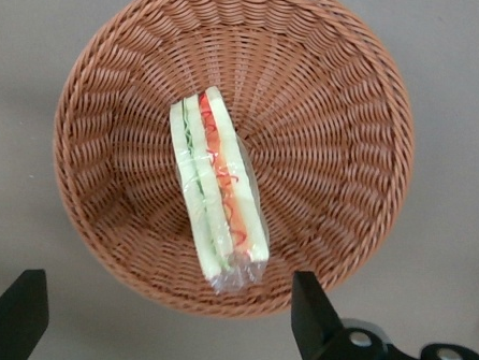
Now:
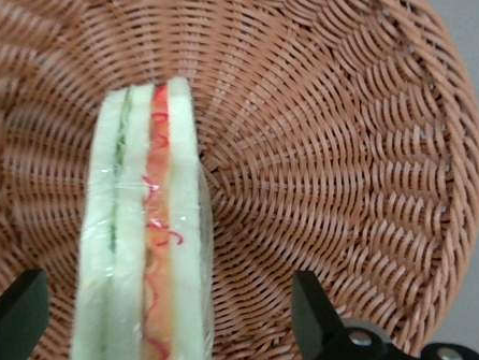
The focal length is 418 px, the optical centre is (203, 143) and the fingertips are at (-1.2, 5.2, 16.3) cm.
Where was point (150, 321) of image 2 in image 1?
[232, 222]
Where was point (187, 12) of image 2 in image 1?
[206, 44]
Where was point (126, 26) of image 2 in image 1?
[170, 62]
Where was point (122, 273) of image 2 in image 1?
[211, 202]
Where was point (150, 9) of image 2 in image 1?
[183, 47]
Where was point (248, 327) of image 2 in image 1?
[292, 232]
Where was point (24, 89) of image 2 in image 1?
[117, 116]
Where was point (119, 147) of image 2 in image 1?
[188, 137]
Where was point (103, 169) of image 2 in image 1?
[183, 151]
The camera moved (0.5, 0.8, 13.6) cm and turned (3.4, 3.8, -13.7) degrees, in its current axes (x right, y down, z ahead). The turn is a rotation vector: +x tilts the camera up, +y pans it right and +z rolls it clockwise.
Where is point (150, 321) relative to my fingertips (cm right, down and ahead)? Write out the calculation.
In image 1: (232, 222)
Lens distortion: small
Corrected for the turn = (232, 222) rotated by (-3.4, -3.8, 13.7) degrees = (182, 249)
Parallax in y = 249 - 321 = -72 px
Pixels from centre = 249 - 143 = 106 px
Depth = (focal length × move down - pixels from centre × move ahead) / parallax = (418 × 0.8 - 106 × 13.6) / (-72) = (334.4 - 1441.6) / (-72) = -1107.2 / (-72) = 15.4 cm
Right of the camera = (x - centre x) × depth / focal length = (150 - 203) × 15.4 / 418 = -2.0 cm
Down from the camera = (y - centre y) × depth / focal length = (321 - 143) × 15.4 / 418 = 6.6 cm
Offset = (right, down, depth) - fingertips = (-2.0, 6.6, 15.4) - (-1.2, 5.2, 16.3) = (-0.8, 1.4, -0.9) cm
Between the fingers? maybe
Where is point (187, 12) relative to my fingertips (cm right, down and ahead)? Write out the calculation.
In image 1: (206, 44)
Lens distortion: small
Corrected for the turn = (206, 44) rotated by (-3.4, -3.8, 13.7) degrees = (199, 70)
Parallax in y = 70 - 12 = 58 px
Pixels from centre = 70 - 143 = -73 px
Depth = (focal length × move down - pixels from centre × move ahead) / parallax = (418 × 0.8 - (-73) × 13.6) / 58 = (334.4 - (-992.8)) / 58 = 1327.2 / 58 = 22.9 cm
Right of the camera = (x - centre x) × depth / focal length = (187 - 203) × 22.9 / 418 = -0.9 cm
Down from the camera = (y - centre y) × depth / focal length = (12 - 143) × 22.9 / 418 = -7.2 cm
Offset = (right, down, depth) - fingertips = (-0.9, -7.2, 22.9) - (-1.2, 5.2, 16.3) = (0.3, -12.4, 6.6) cm
Between the fingers? no
